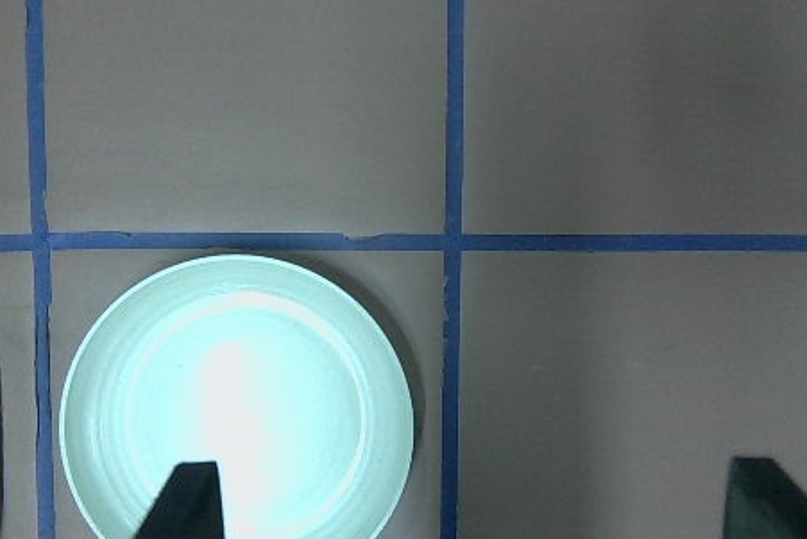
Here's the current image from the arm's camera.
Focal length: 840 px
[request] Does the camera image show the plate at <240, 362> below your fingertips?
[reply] no
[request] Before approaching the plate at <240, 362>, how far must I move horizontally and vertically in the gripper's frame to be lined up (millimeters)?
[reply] 117 mm to the left, then 73 mm down
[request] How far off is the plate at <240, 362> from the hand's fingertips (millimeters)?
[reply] 342 mm
